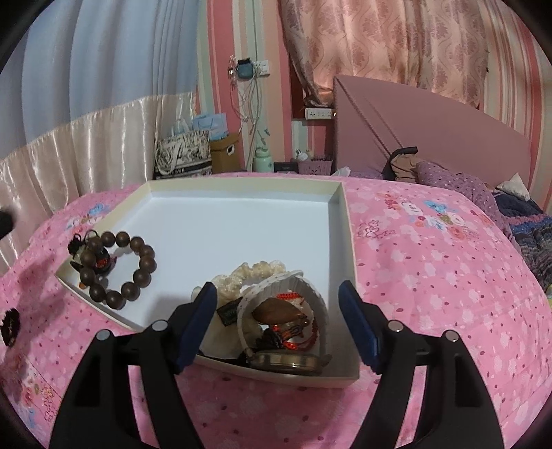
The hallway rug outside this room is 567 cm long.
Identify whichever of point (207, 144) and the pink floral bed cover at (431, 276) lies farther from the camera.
Point (207, 144).
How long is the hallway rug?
The hallway rug is 567 cm long.
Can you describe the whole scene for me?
A white open tray sits on a pink floral bed cover, holding a string of brown beads, some pale beads and a clear round container with small items inside. Two dark gripper fingers reach in from the bottom on either side of the container. Behind the bed there are curtains, a padded maroon headboard and some clutter including bags and a bottle.
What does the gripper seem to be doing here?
It seems to be picking up or placing a clear round container of small items in a white tray.
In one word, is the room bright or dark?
Bright
